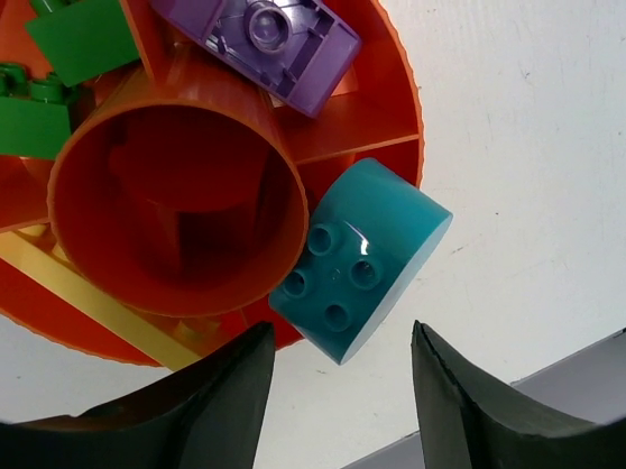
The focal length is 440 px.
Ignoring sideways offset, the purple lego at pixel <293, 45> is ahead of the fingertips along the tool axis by 6.2 cm.
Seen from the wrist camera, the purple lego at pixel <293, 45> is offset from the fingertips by 1.5 cm to the left.
